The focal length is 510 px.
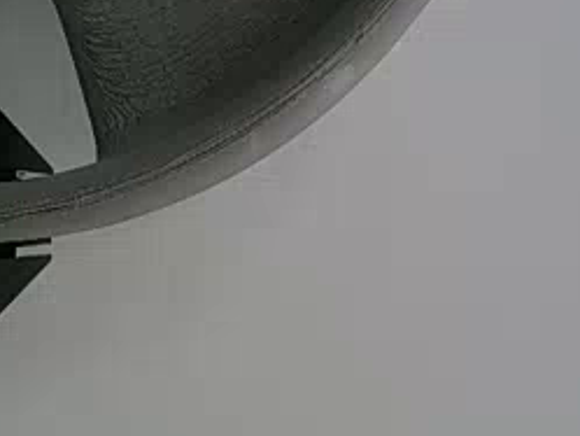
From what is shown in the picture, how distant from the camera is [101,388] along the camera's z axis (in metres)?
0.22

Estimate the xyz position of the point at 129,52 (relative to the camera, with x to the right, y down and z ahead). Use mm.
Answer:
(-42, -43, 127)

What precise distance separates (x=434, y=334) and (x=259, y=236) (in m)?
0.09

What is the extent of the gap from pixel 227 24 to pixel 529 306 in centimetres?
17.8

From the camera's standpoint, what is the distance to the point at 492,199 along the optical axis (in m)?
0.22

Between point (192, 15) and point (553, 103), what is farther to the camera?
point (553, 103)

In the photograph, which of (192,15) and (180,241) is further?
(180,241)

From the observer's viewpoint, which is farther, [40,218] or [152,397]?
[152,397]

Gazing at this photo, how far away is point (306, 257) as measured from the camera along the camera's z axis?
21.9cm

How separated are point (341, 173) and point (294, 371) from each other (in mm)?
89

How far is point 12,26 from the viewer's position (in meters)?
0.21

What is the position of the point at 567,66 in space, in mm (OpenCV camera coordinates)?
(115, -63, 217)

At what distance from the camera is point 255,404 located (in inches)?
8.81

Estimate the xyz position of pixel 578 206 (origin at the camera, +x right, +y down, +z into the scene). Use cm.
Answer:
(12.2, -0.5, 22.2)

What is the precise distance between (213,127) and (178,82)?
0.090ft

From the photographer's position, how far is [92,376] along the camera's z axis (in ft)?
0.72

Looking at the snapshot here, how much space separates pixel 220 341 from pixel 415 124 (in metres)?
0.13

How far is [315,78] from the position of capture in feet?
0.35

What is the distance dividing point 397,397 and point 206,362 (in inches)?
3.37

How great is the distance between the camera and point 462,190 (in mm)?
219

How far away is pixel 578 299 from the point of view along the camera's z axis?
8.87 inches
